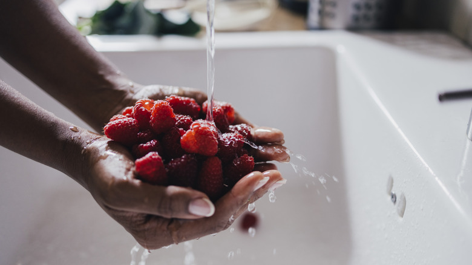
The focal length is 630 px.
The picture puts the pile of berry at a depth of forty-seven centimetres.
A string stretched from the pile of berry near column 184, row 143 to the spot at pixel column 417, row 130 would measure twenty centimetres.
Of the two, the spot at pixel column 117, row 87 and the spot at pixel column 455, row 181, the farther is the spot at pixel column 117, row 87.
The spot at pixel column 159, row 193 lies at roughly forty-three centimetres from the camera.
